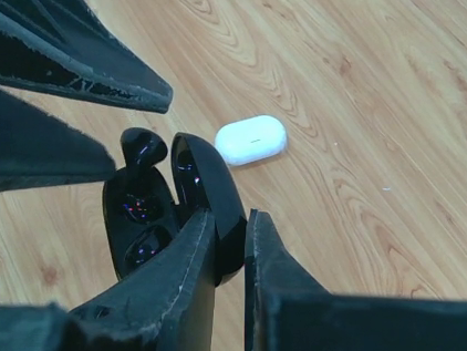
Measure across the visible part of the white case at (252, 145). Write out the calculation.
True size ≈ 3.9 cm
Edges: (245, 120), (256, 160)
Size in the image = √((256 − 245)² + (160 − 120)²) = 41 px
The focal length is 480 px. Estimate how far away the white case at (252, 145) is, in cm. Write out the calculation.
Distance = focal length × true size / size in the image = 480 × 3.9 / 41 = 45.7 cm
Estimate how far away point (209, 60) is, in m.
0.495
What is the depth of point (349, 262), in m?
0.408
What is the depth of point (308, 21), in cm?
53.6
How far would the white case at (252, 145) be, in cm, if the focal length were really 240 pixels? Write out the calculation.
Distance = focal length × true size / size in the image = 240 × 3.9 / 41 = 22.8 cm
